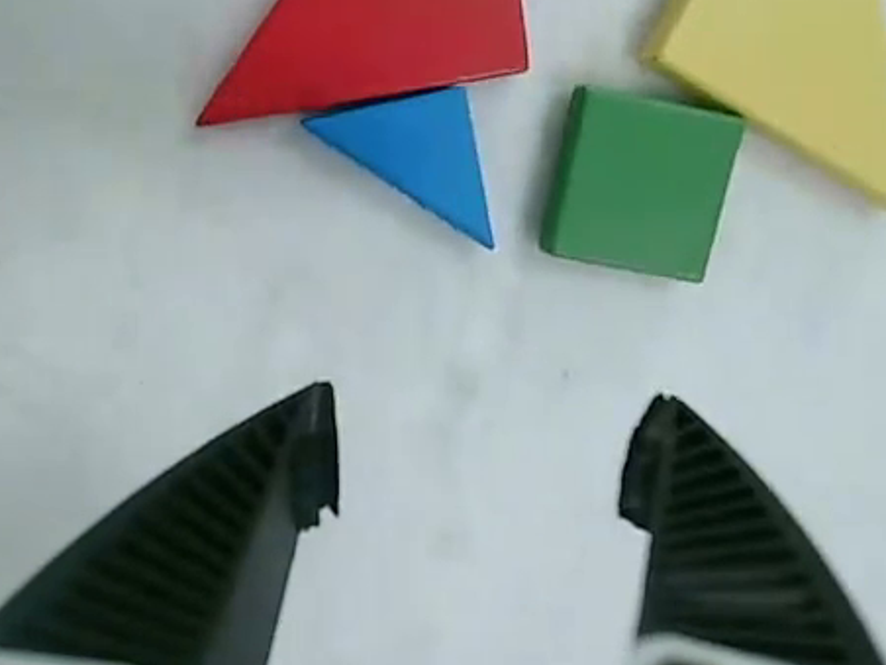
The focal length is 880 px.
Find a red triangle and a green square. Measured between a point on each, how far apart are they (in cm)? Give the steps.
Red triangle: pixel (404, 0), depth ≈ 18.3 cm
Green square: pixel (643, 175), depth ≈ 19.3 cm
Offset across the image ≈ 6.3 cm
Depth offset = 19.3 − 18.3 = 1.0 cm
Distance = √(offset across the image² + depth offset²) = √(6.3² + 1.0²) = 6.4 cm
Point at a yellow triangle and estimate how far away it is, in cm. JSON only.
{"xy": [775, 24], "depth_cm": 19.8}
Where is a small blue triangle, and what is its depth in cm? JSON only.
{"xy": [416, 142], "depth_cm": 18.7}
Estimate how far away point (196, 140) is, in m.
0.181
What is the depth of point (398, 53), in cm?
18.5
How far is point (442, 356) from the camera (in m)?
0.200
